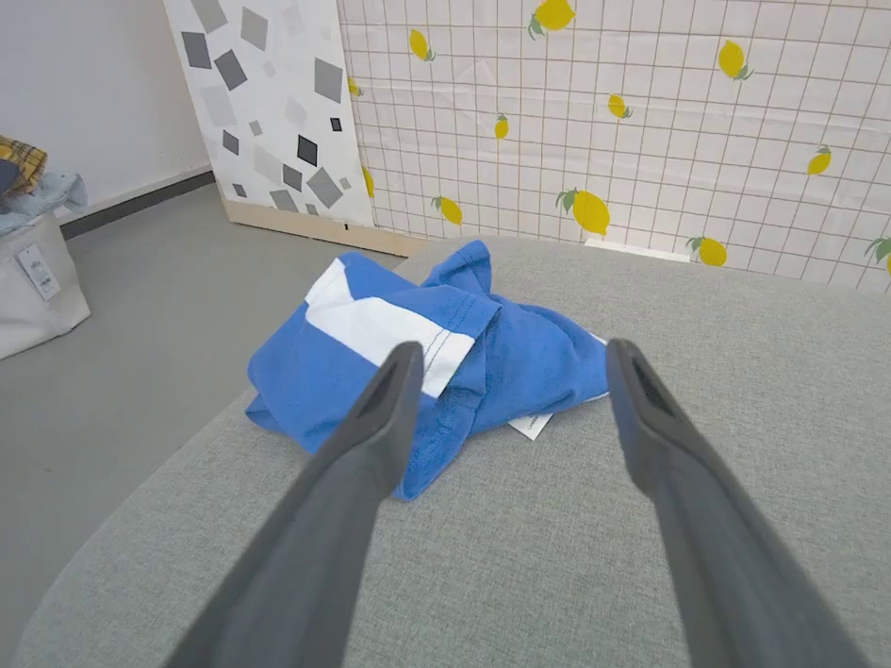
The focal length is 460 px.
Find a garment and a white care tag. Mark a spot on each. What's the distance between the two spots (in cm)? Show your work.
Garment: at (512, 359), depth ≈ 27.5 cm
White care tag: at (30, 258), depth ≈ 90.6 cm
Gap in the image plane ≈ 96.9 cm
Depth gap = 90.6 - 27.5 = 63.1 cm
Distance = √(gap in the image plane² + depth gap²) = √(96.9² + 63.1²) = 115.6 cm
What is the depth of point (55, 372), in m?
0.916
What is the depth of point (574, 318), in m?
0.379
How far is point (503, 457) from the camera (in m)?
0.270
